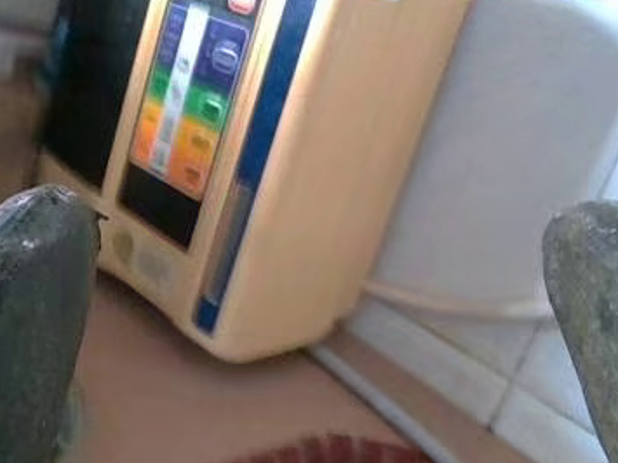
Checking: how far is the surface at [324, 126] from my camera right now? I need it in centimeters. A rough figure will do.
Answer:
It's 37 cm away.
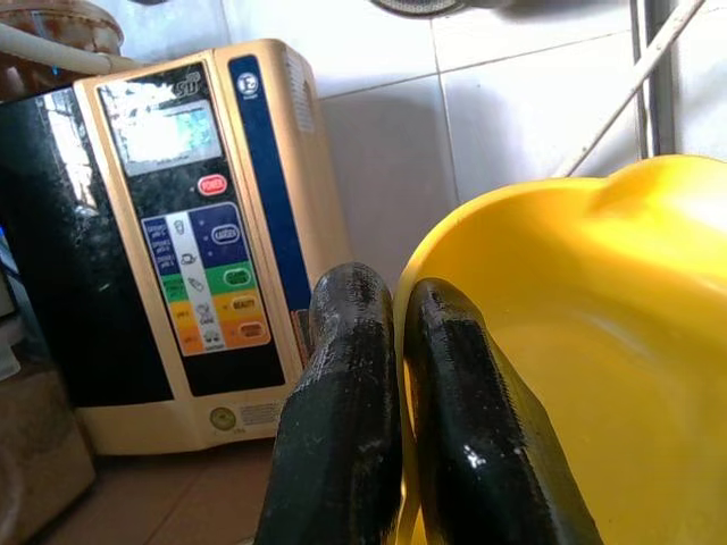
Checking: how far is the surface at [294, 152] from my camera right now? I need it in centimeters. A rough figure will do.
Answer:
It's 29 cm away.
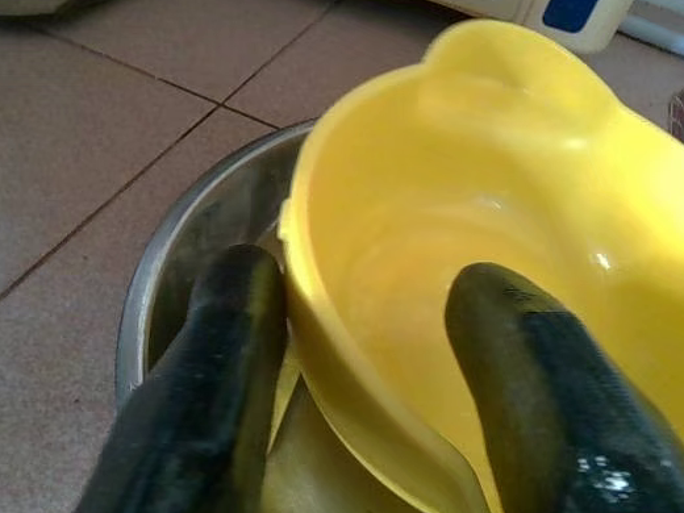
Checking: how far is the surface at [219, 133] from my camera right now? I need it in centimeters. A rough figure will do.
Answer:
It's 20 cm away.
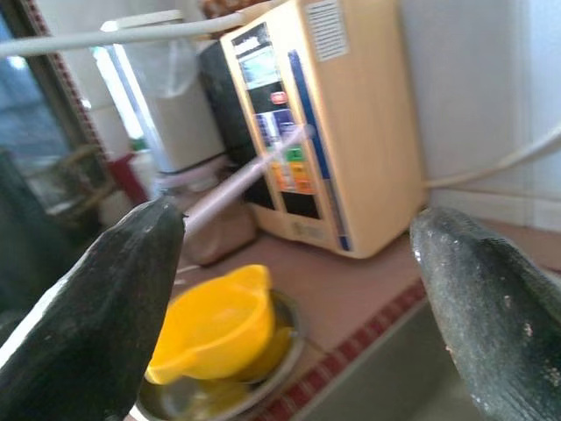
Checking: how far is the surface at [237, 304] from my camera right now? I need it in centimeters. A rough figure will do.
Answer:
It's 35 cm away.
